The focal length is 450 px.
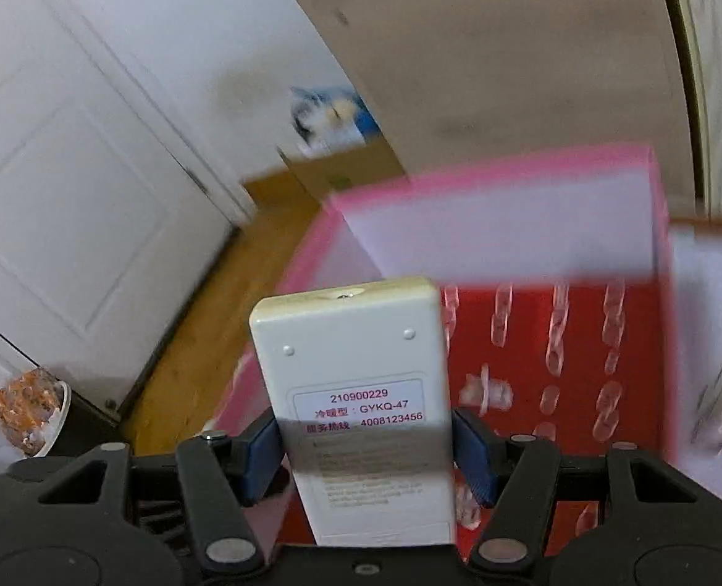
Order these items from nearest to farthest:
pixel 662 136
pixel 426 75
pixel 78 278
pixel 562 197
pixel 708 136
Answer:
1. pixel 562 197
2. pixel 708 136
3. pixel 662 136
4. pixel 426 75
5. pixel 78 278

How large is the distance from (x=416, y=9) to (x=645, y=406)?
51.2 cm

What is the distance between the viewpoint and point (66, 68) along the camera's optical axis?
102.7 centimetres

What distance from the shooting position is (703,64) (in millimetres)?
355

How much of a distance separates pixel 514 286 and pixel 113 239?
1228 millimetres

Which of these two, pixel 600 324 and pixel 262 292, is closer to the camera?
pixel 600 324

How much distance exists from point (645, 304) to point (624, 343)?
0.091 ft

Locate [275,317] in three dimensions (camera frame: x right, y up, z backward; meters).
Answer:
(-0.021, -0.006, -0.112)

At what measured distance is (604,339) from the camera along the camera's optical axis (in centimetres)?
24.1

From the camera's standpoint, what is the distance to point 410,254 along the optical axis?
0.319m

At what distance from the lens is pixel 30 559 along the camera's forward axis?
0.142 ft

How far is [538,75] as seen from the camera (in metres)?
0.500

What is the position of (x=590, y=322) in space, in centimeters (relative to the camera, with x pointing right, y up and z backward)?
(13.7, -1.6, -25.1)

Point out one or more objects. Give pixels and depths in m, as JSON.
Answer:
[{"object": "pink box", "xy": [496, 183], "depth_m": 0.244}]

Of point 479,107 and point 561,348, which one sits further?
point 479,107

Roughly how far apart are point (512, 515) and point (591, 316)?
0.221 metres

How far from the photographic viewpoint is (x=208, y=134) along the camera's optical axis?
1383 mm

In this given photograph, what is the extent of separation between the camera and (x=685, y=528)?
0.051 meters
